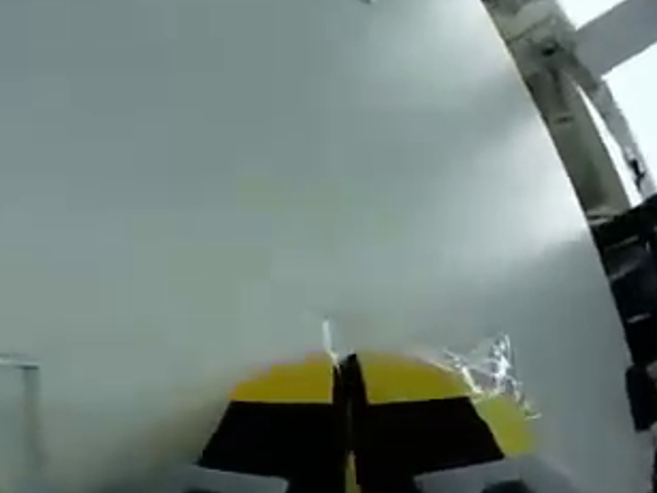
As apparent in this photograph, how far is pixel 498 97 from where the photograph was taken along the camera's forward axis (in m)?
0.479

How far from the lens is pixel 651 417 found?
46.9 cm

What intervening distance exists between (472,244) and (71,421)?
24.4cm

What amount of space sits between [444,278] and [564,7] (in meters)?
5.086

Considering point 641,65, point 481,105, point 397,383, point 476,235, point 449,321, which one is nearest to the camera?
point 397,383

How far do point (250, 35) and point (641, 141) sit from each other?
4625mm

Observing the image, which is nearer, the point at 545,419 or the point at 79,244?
the point at 79,244

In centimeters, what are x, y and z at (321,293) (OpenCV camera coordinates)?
(-0.3, 1.8, 16.8)

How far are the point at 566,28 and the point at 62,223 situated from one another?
5.108 meters

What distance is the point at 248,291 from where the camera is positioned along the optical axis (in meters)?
0.144

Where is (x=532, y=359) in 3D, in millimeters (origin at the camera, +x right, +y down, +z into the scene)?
(138, 85, 286)

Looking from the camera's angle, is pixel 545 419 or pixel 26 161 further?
pixel 545 419

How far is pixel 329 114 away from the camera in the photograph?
21.2cm

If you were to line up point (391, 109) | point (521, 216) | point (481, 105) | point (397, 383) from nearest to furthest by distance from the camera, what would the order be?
1. point (397, 383)
2. point (391, 109)
3. point (521, 216)
4. point (481, 105)

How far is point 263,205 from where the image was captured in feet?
0.529

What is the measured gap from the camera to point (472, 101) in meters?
0.392

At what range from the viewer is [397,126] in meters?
0.259

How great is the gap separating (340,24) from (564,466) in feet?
1.125

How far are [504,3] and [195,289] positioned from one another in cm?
471.9

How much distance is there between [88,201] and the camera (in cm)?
11.3

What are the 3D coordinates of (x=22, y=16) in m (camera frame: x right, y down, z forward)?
(-0.099, -0.065, 0.105)

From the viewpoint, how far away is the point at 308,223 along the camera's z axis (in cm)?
17.6
